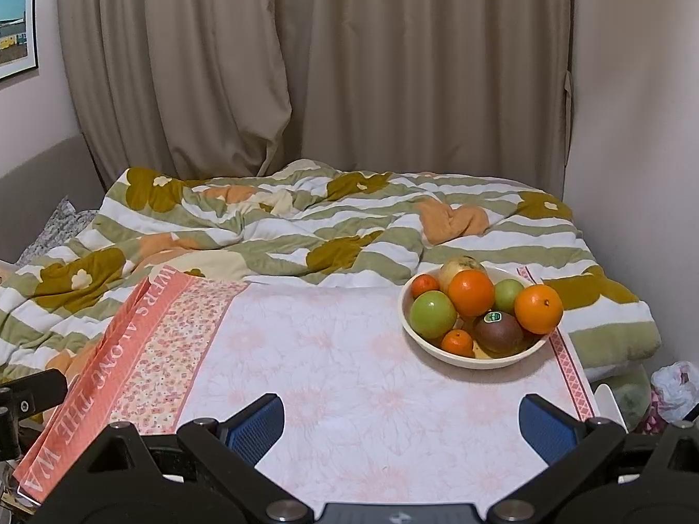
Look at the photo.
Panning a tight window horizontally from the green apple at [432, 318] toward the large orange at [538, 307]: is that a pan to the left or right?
right
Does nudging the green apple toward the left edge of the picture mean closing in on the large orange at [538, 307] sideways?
no
